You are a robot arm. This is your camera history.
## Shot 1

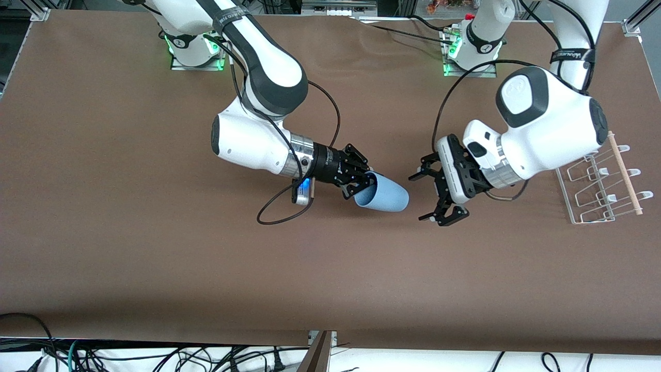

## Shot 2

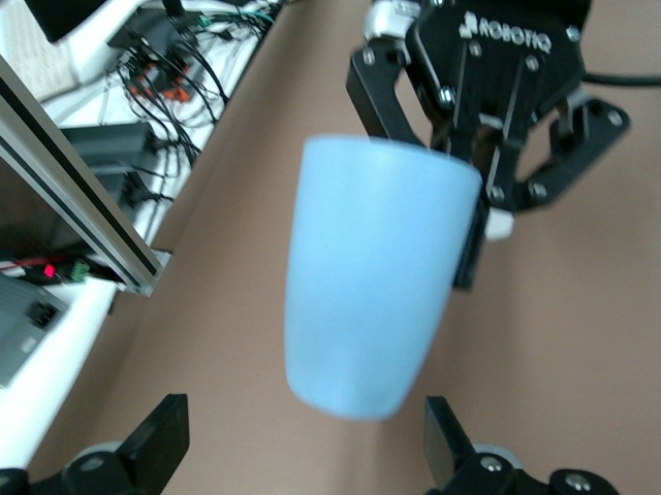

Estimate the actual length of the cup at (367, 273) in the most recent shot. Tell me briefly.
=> Around 12.1 centimetres long.
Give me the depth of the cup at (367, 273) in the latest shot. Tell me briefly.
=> It's 16.1 centimetres away.
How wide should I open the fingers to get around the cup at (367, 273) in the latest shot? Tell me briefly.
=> Something like 7.4 centimetres.
